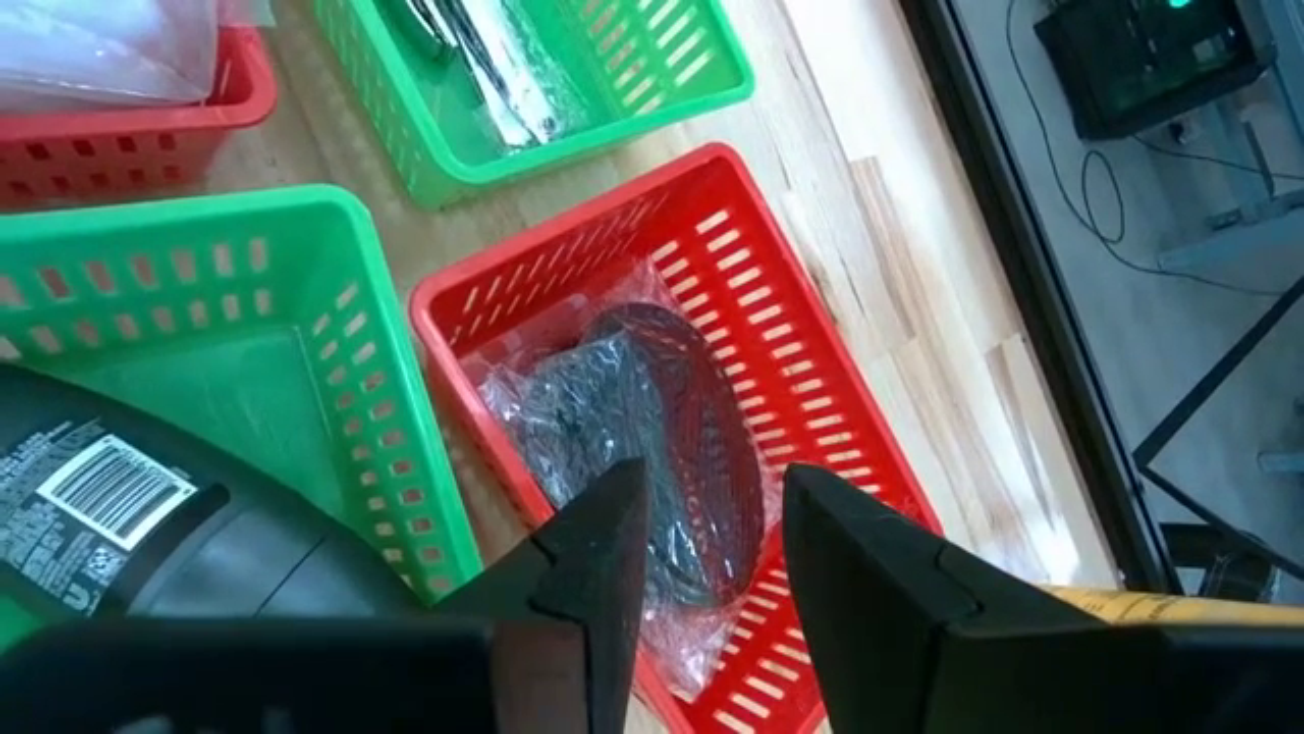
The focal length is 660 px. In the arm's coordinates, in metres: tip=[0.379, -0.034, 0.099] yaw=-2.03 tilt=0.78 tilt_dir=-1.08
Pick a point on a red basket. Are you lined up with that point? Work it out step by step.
Red basket: pixel (685, 217)
Spot straight below the gripper: (503, 509)
Error right in the image ≈ 0.044 m
Error up in the image ≈ 0.094 m
Image right, in the arm's axes = (cos(yaw), sin(yaw)) = (cos(-2.03), sin(-2.03)) = (-0.443, -0.896)
Image up, in the arm's axes = (-sin(yaw), cos(yaw)) = (0.896, -0.443)
Move = error right × image right + error up × image up = 0.044 × (-0.443, -0.896) + 0.094 × (0.896, -0.443) = (0.065, -0.081) m
Target = tip + move = (0.379, -0.034) + (0.065, -0.081) = (0.444, -0.115) m
Length of the move = √(0.065² + (-0.081)²) = 0.104 m
Lined up (within 0.02 m)? 0.104 ≥ 0.02, so no
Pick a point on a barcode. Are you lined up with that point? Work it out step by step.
Barcode: pixel (111, 488)
Spot straight below the gripper: (503, 509)
Error right in the image ≈ -0.091 m
Error up in the image ≈ 0.000 m
Image right, in the arm's axes = (cos(yaw), sin(yaw)) = (cos(-2.03), sin(-2.03)) = (-0.443, -0.896)
Image up, in the arm's axes = (-sin(yaw), cos(yaw)) = (0.896, -0.443)
Move = error right × image right + error up × image up = -0.091 × (-0.443, -0.896) + 0.000 × (0.896, -0.443) = (0.040, 0.082) m
Target = tip + move = (0.379, -0.034) + (0.040, 0.082) = (0.419, 0.048) m
Length of the move = √(0.040² + 0.082²) = 0.091 m
Lined up (within 0.02 m)? 0.091 ≥ 0.02, so no
